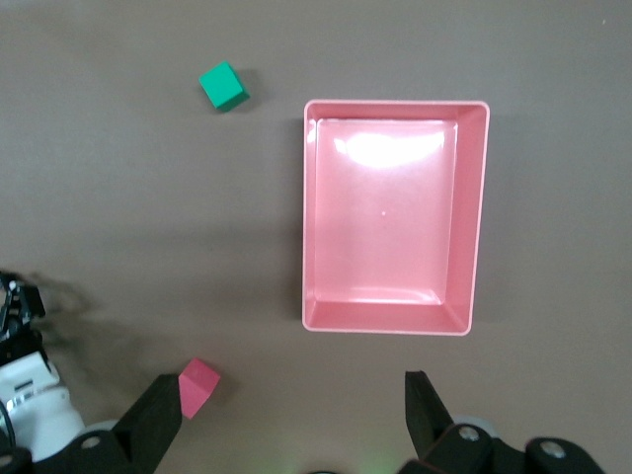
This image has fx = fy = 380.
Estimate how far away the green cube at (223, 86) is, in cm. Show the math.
Actual size ≈ 5.2 cm
Endpoints: (208, 97), (238, 78)
Size in the image = √((238 - 208)² + (97 - 78)²) = 36 px
Distance from the camera = focal length × actual size / size in the image = 380 × 5.2 / 36 = 54.9 cm
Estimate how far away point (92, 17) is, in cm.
59.0
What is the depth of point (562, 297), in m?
0.624
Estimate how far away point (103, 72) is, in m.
0.604
